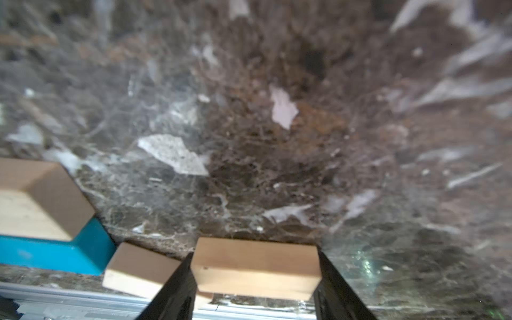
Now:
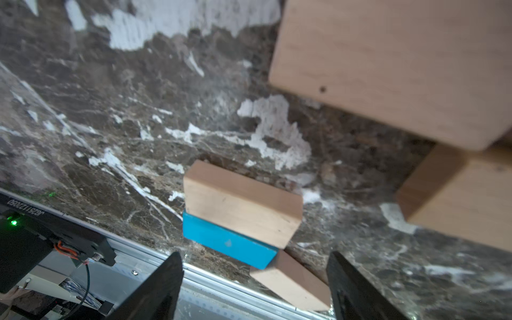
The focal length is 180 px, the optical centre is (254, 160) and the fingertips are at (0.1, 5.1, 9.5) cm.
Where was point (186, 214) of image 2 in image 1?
out of view
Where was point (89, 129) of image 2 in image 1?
out of view
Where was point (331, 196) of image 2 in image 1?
[83, 150]
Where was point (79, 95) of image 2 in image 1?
out of view
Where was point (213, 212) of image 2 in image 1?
out of view
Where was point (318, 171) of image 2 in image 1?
[29, 116]
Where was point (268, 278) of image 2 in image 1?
[116, 283]
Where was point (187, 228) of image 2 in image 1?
out of view
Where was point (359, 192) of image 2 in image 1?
[100, 133]
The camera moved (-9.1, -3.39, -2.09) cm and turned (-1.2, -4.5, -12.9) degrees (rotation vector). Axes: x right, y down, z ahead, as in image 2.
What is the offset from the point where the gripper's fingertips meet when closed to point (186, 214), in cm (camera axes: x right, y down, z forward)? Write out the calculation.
Same point in image 1: out of view, so can't triangulate
Depth by eye ≈ 10.6 cm
Right of the camera ≈ -4.0 cm
Down from the camera ≈ 2.9 cm
Offset = (right, down, depth) - fingertips = (-4.0, 2.9, 10.6) - (0.1, 5.1, 9.5) = (-4.1, -2.2, 1.1) cm
Between the fingers? no
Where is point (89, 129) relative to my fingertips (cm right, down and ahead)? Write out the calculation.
Same point in image 1: out of view, so can't triangulate
Depth by eye ≈ 10.8 cm
Right of the camera ≈ -10.0 cm
Down from the camera ≈ -1.7 cm
Offset = (right, down, depth) - fingertips = (-10.0, -1.7, 10.8) - (0.1, 5.1, 9.5) = (-10.1, -6.8, 1.3) cm
Between the fingers? no
